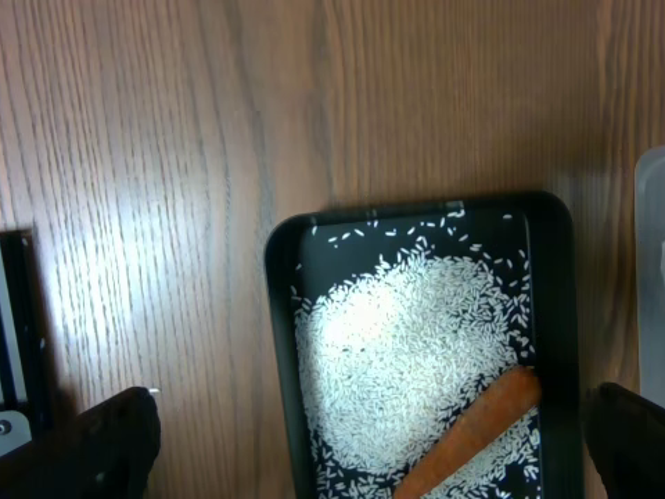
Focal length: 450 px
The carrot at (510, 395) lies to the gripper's right.
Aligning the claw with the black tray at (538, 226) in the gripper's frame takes 4.5 inches to the right and 1.8 inches down.
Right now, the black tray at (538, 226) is 9.6 inches from the gripper tips.
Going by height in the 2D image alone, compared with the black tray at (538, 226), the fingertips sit lower.
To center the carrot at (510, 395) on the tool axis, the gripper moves 3.8 inches to the right and 5.8 inches down.
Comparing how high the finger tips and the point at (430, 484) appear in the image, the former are higher.
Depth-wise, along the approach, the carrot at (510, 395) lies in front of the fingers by 6.2 inches.
